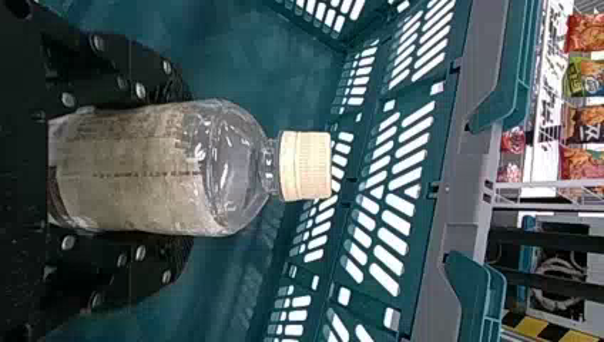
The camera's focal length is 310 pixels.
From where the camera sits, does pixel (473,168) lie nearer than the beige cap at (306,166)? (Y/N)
N
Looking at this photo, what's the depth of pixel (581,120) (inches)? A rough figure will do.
40 in
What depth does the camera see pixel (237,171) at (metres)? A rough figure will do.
0.14 m
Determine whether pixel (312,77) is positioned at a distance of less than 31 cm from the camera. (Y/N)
N
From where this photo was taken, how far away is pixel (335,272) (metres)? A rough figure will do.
0.26 m
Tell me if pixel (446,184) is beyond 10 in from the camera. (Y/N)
N
